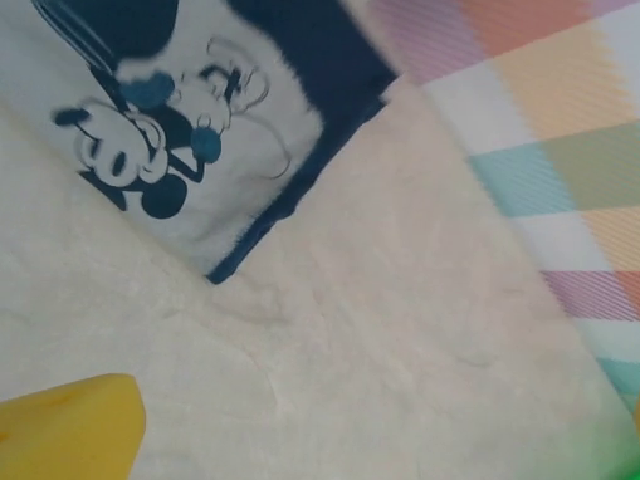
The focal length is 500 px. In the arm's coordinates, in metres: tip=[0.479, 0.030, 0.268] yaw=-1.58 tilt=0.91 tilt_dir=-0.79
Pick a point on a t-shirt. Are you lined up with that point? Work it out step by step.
T-shirt: pixel (166, 98)
Spot straight below the gripper: (91, 322)
Offset right in the picture ≈ 0.021 m
Offset up in the picture ≈ 0.124 m
Picture right, in the arm's axes = (cos(yaw), sin(yaw)) = (cos(-1.58), sin(-1.58)) = (-0.009, -1.000)
Picture up, in the arm's axes = (-sin(yaw), cos(yaw)) = (1.000, -0.009)
Move = offset right × picture right + offset up × picture up = 0.021 × (-0.009, -1.000) + 0.124 × (1.000, -0.009) = (0.124, -0.022) m
Target = tip + move = (0.479, 0.030) + (0.124, -0.022) = (0.603, 0.008) m
Distance to move = √(0.124² + (-0.022)²) = 0.126 m
Lined up (within 0.02 m)? 0.126 ≥ 0.02, so no
